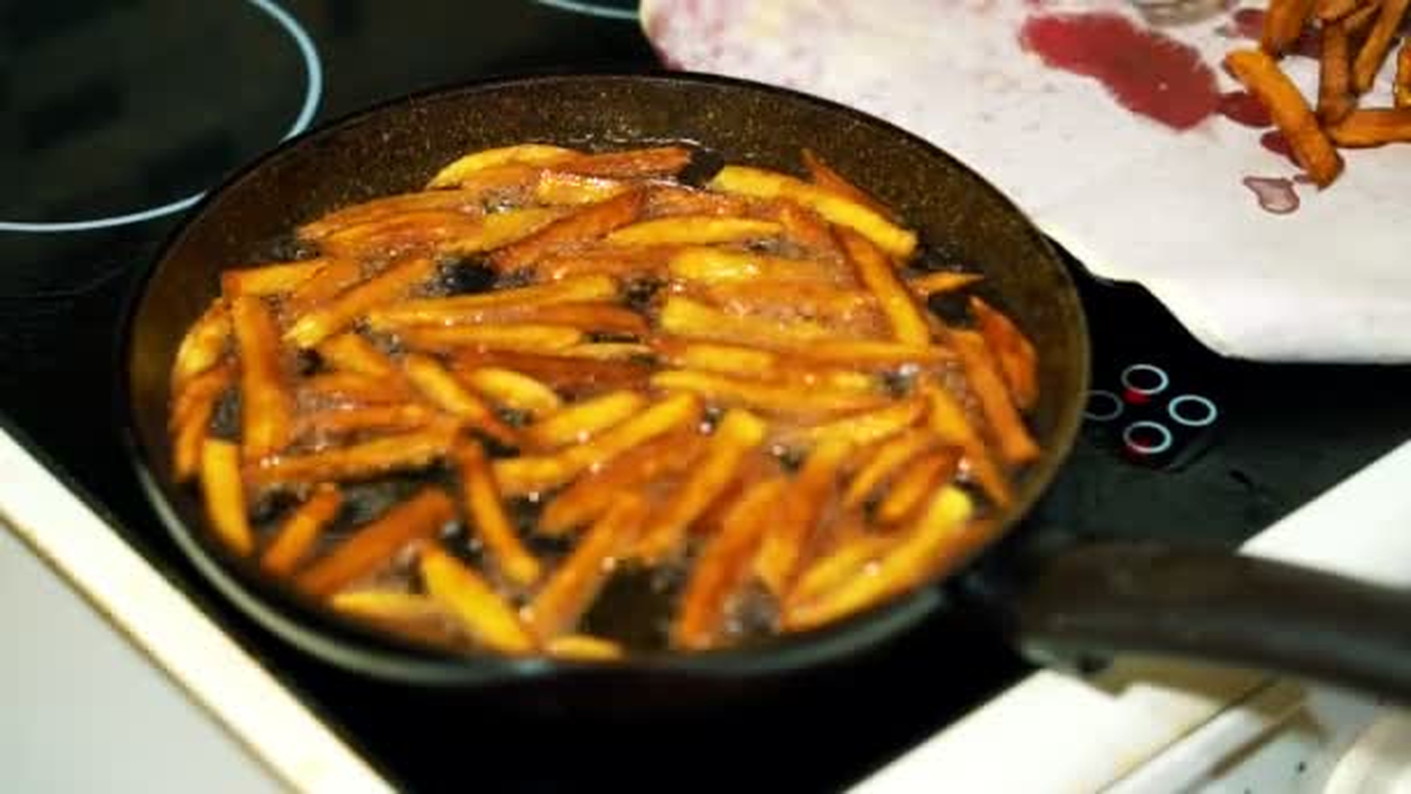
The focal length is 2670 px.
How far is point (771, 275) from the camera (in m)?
0.86
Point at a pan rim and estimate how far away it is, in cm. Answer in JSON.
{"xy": [518, 669], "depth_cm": 68.0}
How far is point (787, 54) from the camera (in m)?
1.07
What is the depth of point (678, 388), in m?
0.81
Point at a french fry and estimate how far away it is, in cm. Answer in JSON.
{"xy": [490, 302], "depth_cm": 84.8}
